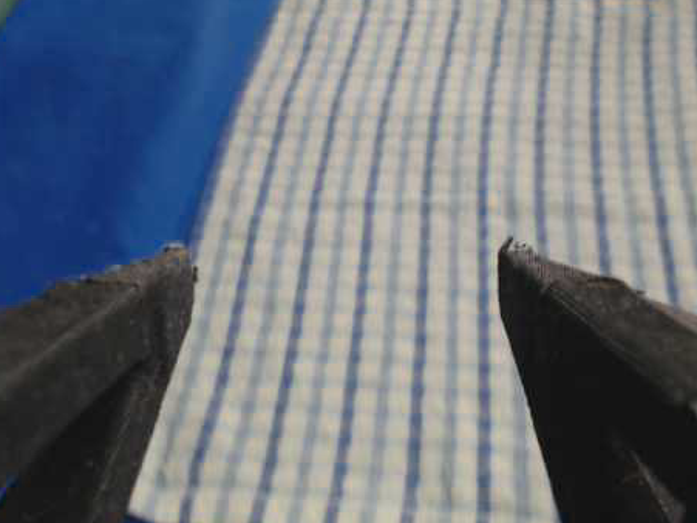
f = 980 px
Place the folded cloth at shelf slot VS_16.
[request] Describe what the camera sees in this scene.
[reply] A pale cloth with blue stripes lies flat on a bright blue surface. Two dark gripper fingers reach in from the left and right edges of the view. The picture is somewhat blurry, and nothing is held between the fingers.
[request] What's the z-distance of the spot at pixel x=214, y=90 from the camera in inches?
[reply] Approx. 21.1 inches
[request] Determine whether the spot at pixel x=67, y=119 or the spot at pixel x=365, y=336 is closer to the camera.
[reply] The spot at pixel x=365, y=336
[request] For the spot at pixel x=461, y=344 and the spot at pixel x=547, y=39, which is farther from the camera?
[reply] The spot at pixel x=547, y=39
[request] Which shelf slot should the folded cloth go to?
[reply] Shelf slot VS_16
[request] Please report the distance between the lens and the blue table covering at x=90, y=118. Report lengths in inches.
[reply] Approx. 20.7 inches
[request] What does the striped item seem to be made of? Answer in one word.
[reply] Fabric
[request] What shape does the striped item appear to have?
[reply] It looks like a flat rectangle, though part of it runs out of view.
